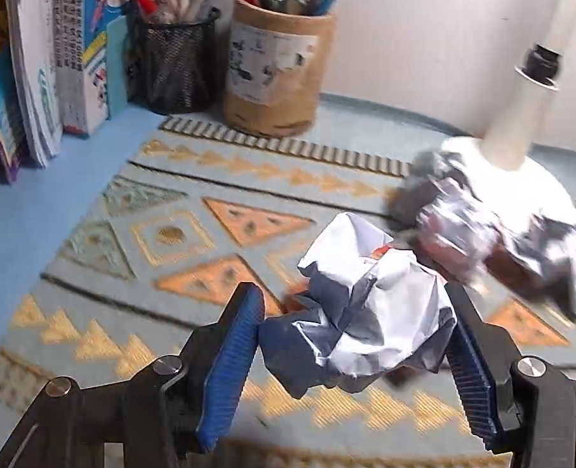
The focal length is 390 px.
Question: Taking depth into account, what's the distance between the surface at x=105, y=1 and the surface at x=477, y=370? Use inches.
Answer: 14.3

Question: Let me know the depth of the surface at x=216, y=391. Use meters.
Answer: 0.079

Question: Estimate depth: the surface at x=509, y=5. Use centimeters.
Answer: 30.2

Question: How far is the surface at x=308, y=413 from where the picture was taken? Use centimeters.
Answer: 18.6

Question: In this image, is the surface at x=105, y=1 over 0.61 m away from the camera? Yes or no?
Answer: no

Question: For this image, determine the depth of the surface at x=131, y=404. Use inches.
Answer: 2.7

